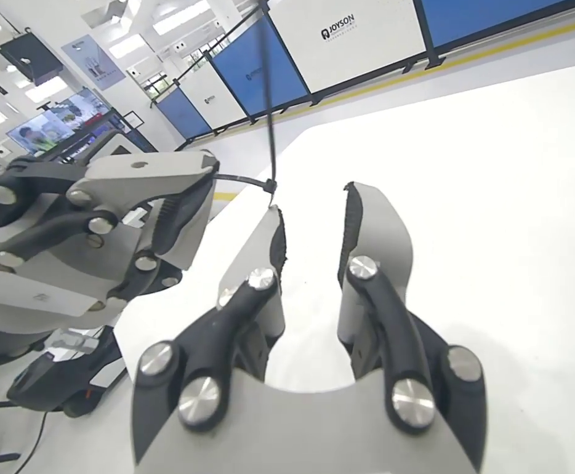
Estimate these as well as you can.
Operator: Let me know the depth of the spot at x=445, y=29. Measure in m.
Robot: about 1.76 m
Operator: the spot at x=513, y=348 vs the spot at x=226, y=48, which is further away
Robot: the spot at x=226, y=48
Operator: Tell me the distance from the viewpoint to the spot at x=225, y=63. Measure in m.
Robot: about 3.37 m
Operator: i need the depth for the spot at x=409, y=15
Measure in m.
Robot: about 1.82 m
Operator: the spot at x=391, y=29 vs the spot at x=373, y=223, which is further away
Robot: the spot at x=391, y=29
